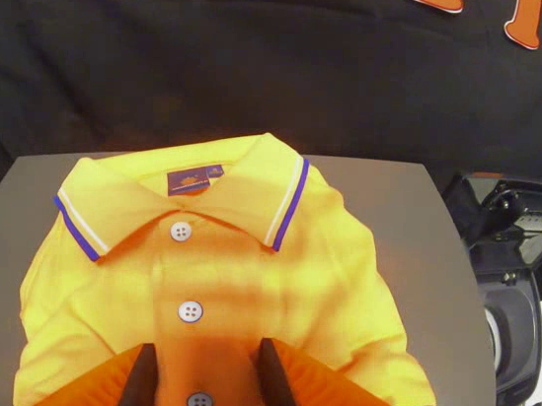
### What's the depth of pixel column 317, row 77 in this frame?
The image puts pixel column 317, row 77 at a depth of 59.1 centimetres.

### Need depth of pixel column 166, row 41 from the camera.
The camera depth at pixel column 166, row 41 is 49.0 centimetres.

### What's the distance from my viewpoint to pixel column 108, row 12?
From the lens, pixel column 108, row 12 is about 41.5 centimetres away.

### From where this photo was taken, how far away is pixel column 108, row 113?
From the viewpoint of this photo, pixel column 108, row 113 is 58.8 centimetres away.

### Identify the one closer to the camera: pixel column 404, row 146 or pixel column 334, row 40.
Of pixel column 404, row 146 and pixel column 334, row 40, nearest the camera position is pixel column 334, row 40.

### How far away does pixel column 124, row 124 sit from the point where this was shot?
The distance from the camera to pixel column 124, row 124 comes out to 61.6 centimetres.

